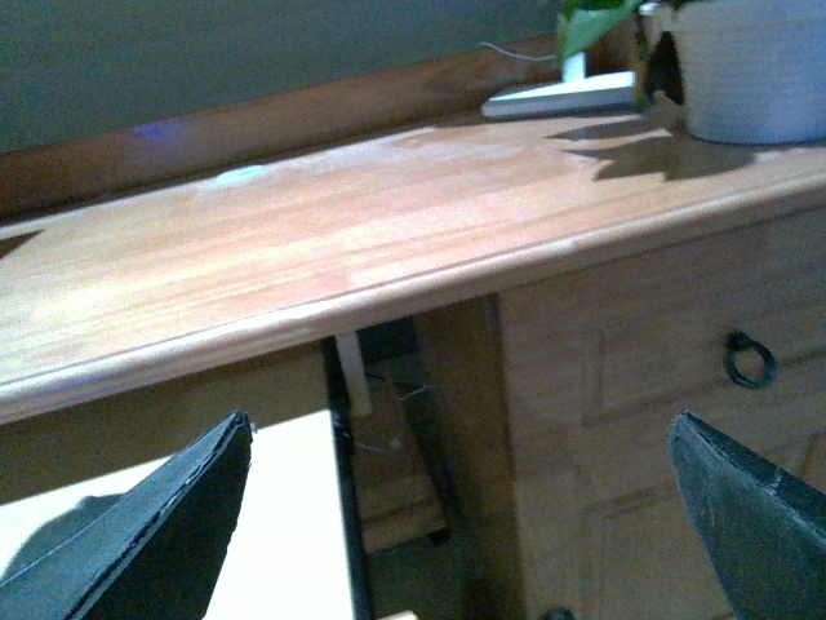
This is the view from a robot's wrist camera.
1. Before grasping the white pot seen at (762, 66), what lateral and vertical alignment move is needed? I need it in centimeters. A rough figure will do. Tell me briefly.
Just 26 cm to the right and 4 cm up.
2. If the gripper moves 18 cm in the direction it points, is it still short of the white pot seen at (762, 66), or not?
Yes.
